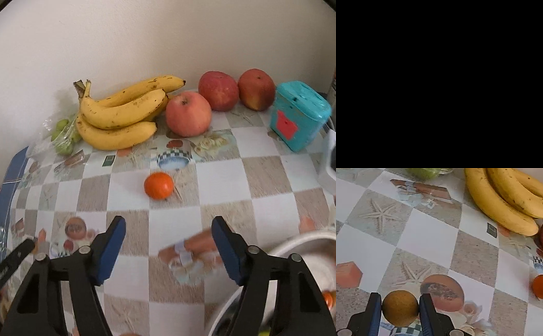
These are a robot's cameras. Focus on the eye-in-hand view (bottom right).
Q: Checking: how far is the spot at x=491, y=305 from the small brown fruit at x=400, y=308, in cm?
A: 14.6 centimetres
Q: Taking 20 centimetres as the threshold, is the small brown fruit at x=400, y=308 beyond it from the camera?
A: no
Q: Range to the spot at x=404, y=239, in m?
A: 0.219 metres
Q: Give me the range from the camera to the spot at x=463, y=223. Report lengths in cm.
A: 26.7 centimetres
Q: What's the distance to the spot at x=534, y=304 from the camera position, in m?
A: 0.253 metres
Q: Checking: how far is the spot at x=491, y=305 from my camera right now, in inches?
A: 8.8 inches
